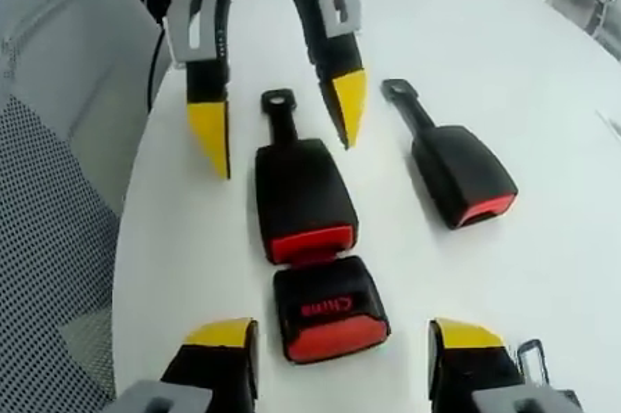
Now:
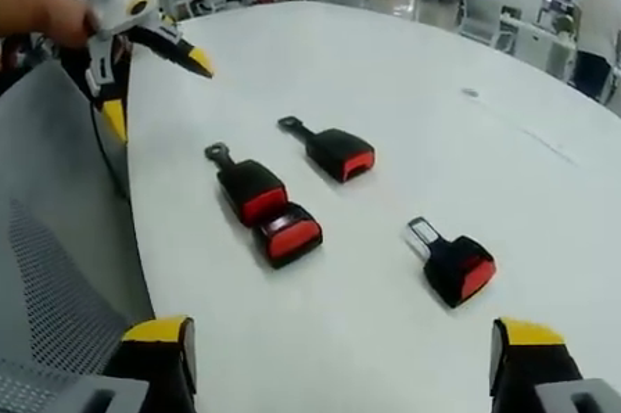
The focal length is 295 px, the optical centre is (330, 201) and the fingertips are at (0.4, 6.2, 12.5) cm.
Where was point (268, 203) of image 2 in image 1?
[317, 244]
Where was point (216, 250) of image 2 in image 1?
[219, 285]
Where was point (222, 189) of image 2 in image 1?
[254, 182]
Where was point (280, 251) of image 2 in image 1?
[307, 357]
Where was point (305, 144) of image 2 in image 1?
[414, 136]
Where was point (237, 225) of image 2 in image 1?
[259, 252]
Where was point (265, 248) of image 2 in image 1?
[284, 336]
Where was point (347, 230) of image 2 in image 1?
[429, 317]
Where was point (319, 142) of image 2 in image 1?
[437, 143]
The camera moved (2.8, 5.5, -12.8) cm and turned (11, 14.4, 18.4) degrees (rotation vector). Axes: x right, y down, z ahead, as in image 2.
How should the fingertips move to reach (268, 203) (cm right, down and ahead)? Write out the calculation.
Same point in image 1: (317, 244)
Lens distortion: small
Corrected for the turn = (317, 244) rotated by (-11, -14.4, -18.4) degrees = (264, 321)
Shift in y = 321 − 203 = 118 px
Pixels from centre = 321 − 201 = 120 px
Depth = (focal length × move down − pixels from centre × move ahead) / shift = (295 × 5.5 − 120 × (-12.8)) / 118 = (1622.5 − (-1536)) / 118 = 3158.5 / 118 = 26.8 cm
Right of the camera ≈ -5.8 cm
Down from the camera ≈ 0.1 cm
Offset = (right, down, depth) − fingertips = (-5.8, 0.1, 26.8) − (0.4, 6.2, 12.5) = (-6.2, -6.1, 14.3) cm
Between the fingers? no
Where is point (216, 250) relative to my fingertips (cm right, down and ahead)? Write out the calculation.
Same point in image 1: (219, 285)
Lens distortion: small
Corrected for the turn = (219, 285) rotated by (-11, -14.4, -18.4) degrees = (161, 420)
Shift in y = 420 − 250 = 170 px
Pixels from centre = 420 − 201 = 219 px
Depth = (focal length × move down − pixels from centre × move ahead) / shift = (295 × 5.5 − 219 × (-12.8)) / 170 = (1622.5 − (-2803.2)) / 170 = 4425.7 / 170 = 26.0 cm
Right of the camera ≈ -10.7 cm
Down from the camera ≈ 4.6 cm
Offset = (right, down, depth) − fingertips = (-10.7, 4.6, 26.0) − (0.4, 6.2, 12.5) = (-11.1, -1.6, 13.5) cm
Between the fingers? no
